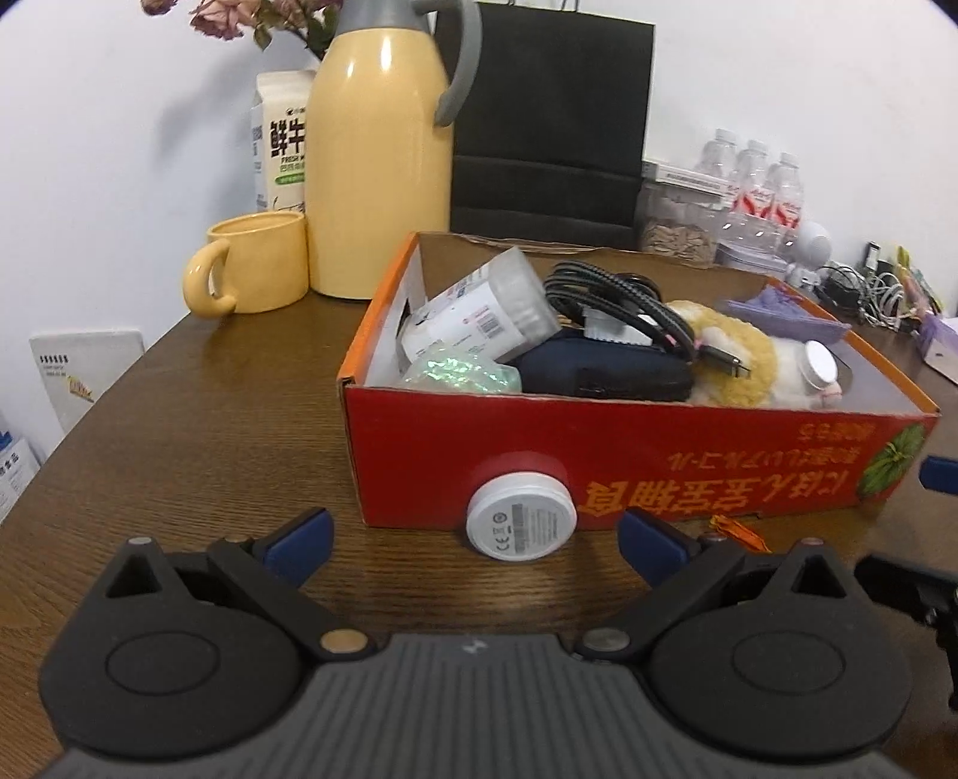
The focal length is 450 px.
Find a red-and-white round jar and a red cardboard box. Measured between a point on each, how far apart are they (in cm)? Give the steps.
Red-and-white round jar: at (520, 510), depth ≈ 15.2 cm
Red cardboard box: at (689, 468), depth ≈ 16.0 cm
Difference across the image ≈ 6.9 cm
Depth difference = 16.0 − 15.2 = 0.8 cm
Straight-line distance = √(difference across the image² + depth difference²) = √(6.9² + 0.8²) = 6.9 cm
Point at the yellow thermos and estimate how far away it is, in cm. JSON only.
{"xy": [378, 162], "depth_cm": 32.2}
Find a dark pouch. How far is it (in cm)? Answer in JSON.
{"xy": [599, 371], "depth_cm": 19.1}
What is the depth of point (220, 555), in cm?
8.0
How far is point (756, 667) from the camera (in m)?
0.046
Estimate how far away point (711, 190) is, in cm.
42.1
